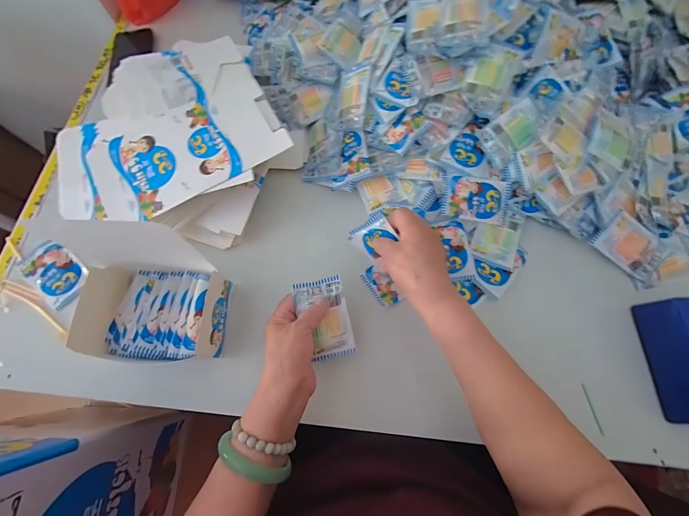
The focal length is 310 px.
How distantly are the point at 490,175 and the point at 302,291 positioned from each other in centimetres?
33.6

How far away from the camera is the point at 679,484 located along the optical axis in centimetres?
95.7

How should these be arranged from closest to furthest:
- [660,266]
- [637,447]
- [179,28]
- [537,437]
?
[537,437]
[637,447]
[660,266]
[179,28]

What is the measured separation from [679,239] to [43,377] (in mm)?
947

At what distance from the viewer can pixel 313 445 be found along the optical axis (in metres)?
0.433

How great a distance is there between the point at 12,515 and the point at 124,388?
22.7 centimetres

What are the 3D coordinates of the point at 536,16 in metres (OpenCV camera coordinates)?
(0.278, -0.352, 0.450)

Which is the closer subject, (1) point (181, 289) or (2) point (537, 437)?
(2) point (537, 437)

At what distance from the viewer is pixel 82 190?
0.426 metres

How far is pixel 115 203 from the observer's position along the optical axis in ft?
1.354

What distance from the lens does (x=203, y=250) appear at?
0.469m

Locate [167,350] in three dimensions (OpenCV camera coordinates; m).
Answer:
(-0.212, 0.111, 0.372)

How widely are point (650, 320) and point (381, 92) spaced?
483mm

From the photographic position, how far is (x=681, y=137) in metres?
0.487

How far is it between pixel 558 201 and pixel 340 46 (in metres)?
0.415

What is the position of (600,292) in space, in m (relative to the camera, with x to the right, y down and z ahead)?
(0.370, 0.049, 0.448)

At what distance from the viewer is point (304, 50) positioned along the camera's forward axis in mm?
498

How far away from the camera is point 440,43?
0.425 metres

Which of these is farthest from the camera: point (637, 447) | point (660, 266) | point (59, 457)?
point (660, 266)

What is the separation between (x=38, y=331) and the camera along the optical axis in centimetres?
44.7

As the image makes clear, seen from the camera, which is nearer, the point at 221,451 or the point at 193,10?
the point at 221,451

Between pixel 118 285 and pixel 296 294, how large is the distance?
9.59 inches

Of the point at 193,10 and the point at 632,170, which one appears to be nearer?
the point at 632,170
